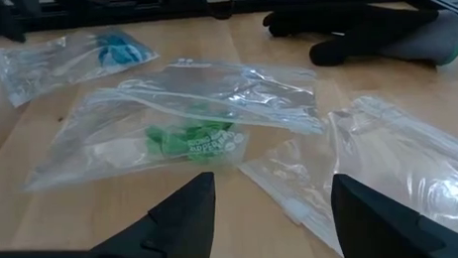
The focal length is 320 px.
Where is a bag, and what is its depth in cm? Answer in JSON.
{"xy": [87, 56], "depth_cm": 37.5}
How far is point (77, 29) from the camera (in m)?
0.46
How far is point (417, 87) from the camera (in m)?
0.31
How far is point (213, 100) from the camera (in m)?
0.30
